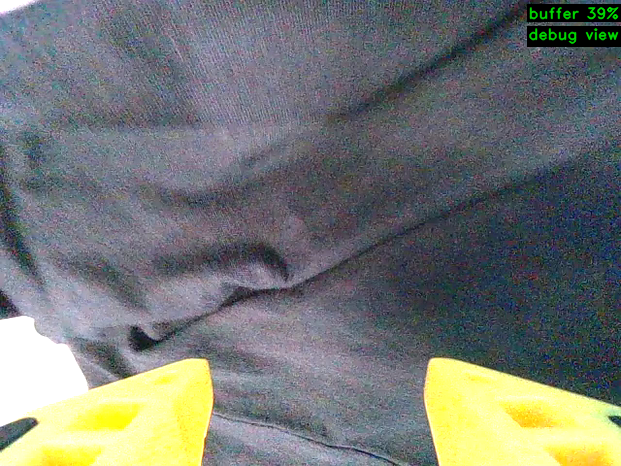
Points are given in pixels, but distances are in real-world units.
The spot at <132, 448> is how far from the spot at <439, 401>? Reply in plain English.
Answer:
Estimated: 6.2 cm.
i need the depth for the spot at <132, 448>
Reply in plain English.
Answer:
Around 5.7 cm.
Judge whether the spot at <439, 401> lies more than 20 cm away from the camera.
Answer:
no
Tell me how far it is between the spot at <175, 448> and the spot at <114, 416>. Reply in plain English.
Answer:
It comes to 1.3 cm.
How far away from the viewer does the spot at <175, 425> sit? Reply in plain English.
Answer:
Close to 7.2 cm.
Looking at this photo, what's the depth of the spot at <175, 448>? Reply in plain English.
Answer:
Somewhere near 7.2 cm.
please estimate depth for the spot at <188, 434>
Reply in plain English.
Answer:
About 8.0 cm.
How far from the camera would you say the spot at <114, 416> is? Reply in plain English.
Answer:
Around 7.3 cm.
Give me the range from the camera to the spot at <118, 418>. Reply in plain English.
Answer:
Close to 7.3 cm.
